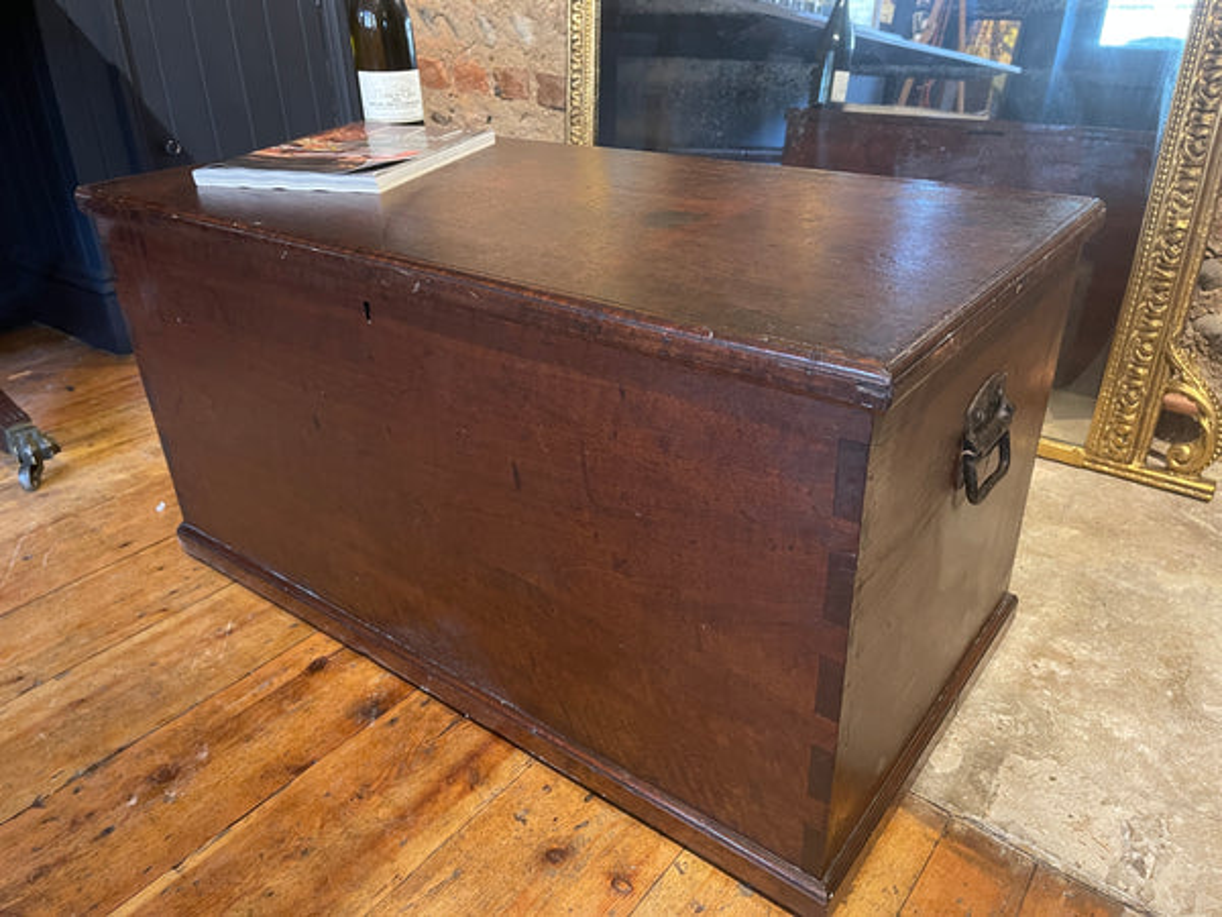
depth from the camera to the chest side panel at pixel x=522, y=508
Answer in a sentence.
The chest side panel at pixel x=522, y=508 lies at roughly 4.4 feet from the camera.

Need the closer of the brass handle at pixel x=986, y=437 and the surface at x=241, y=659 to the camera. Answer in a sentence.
Between the brass handle at pixel x=986, y=437 and the surface at x=241, y=659, the lens is nearest to the brass handle at pixel x=986, y=437.

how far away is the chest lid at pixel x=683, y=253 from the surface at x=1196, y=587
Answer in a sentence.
The chest lid at pixel x=683, y=253 lies at a distance from the surface at x=1196, y=587 of about 3.2 feet.

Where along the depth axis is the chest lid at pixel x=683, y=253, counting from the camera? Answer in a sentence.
From the viewpoint of this photo, the chest lid at pixel x=683, y=253 is 4.3 feet away.

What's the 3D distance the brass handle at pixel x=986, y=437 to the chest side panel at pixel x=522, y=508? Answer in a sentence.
The real-world distance between the brass handle at pixel x=986, y=437 and the chest side panel at pixel x=522, y=508 is approximately 1.6 feet.

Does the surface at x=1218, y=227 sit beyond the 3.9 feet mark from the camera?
Yes.

